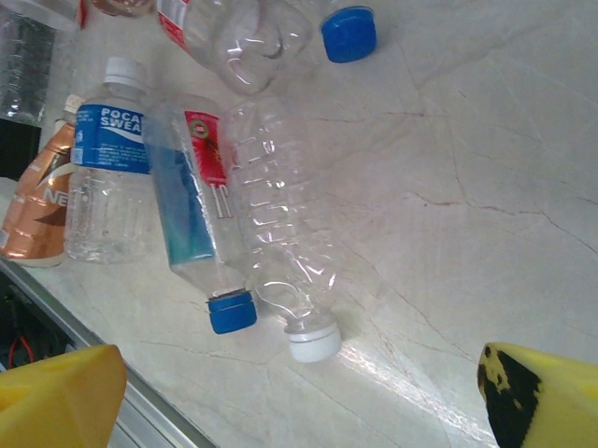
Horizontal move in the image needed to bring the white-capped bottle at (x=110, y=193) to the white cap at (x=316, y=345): right.
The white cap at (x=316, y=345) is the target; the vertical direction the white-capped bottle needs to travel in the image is down.
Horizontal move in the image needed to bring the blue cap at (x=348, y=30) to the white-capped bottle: left.
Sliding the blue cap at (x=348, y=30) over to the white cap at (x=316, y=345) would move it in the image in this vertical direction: down.
